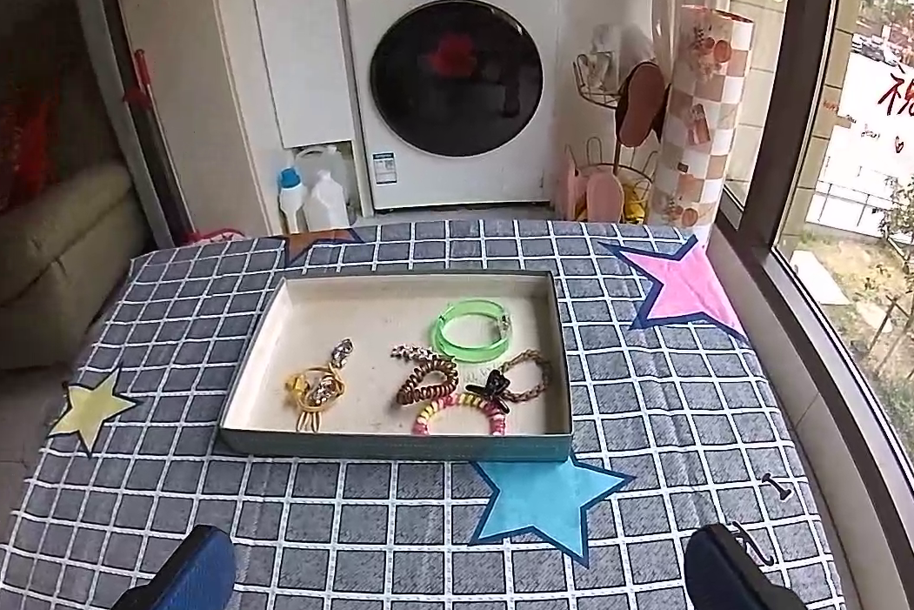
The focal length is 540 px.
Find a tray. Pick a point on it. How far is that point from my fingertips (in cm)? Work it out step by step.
Where the fingertips would meet: pixel (461, 526), depth ≈ 12.9 cm
Tray: pixel (373, 308), depth ≈ 55.9 cm
Forward = object depth − fingertip depth = 55.9 − 12.9 = 43.0 cm
Right of the fingertips ≈ -9.0 cm
Down from the fingertips ≈ -11.0 cm
Distance = √(forward² + right² + down²) = √(43.0² + (-9.0)² + (-11.0)²) = 45.3 cm
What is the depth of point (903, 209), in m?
0.798
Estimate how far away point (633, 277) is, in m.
0.581
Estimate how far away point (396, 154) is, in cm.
155.0
